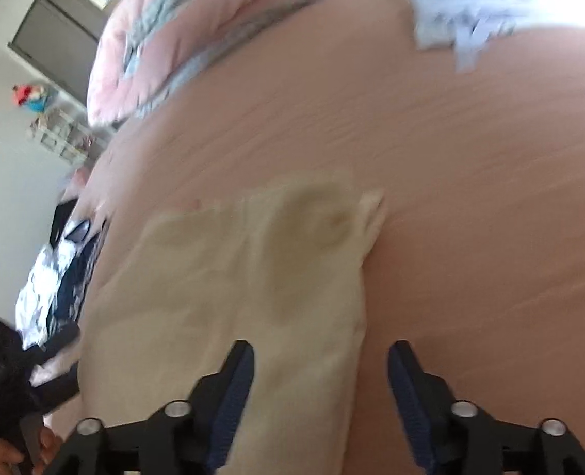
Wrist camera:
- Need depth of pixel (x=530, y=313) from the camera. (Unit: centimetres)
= 10.8
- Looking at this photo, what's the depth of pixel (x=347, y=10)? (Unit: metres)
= 0.419
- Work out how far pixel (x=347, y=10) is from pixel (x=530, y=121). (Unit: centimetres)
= 40.6
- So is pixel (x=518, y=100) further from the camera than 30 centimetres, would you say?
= no
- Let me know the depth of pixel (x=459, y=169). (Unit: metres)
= 0.167
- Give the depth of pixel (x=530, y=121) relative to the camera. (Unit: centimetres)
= 14.9
